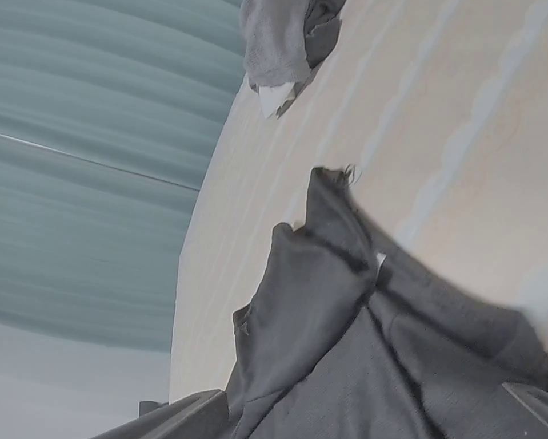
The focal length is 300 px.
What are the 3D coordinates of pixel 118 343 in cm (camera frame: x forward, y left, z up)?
(241.4, 140.1, -102.1)

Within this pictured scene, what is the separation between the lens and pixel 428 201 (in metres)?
0.136

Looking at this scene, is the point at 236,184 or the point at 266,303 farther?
the point at 236,184

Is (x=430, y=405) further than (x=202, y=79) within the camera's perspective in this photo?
No

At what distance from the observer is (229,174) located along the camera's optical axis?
28.93 inches

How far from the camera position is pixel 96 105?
1.469 meters

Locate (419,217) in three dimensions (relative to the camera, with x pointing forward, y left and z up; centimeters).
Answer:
(13.9, -7.3, 0.2)

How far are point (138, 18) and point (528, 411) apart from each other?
69.61 inches

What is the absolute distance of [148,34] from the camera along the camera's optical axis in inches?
52.52

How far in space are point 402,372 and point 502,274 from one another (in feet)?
0.201

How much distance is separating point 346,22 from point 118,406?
2855mm

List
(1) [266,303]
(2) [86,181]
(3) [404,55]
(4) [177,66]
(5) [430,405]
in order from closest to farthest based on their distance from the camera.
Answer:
(5) [430,405]
(3) [404,55]
(1) [266,303]
(4) [177,66]
(2) [86,181]

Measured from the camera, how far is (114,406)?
211.4 centimetres

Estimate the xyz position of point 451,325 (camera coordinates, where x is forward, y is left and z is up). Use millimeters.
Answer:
(99, -69, -42)

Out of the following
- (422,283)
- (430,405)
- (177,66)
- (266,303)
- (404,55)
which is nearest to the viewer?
(430,405)

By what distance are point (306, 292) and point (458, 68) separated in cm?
17.4

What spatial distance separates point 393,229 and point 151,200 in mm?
1850

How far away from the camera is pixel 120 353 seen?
94.22 inches

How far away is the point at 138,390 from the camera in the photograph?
2.195 meters

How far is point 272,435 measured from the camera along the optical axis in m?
0.206

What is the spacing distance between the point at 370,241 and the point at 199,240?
2.812 feet

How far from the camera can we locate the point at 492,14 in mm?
118

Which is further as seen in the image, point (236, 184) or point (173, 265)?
point (173, 265)
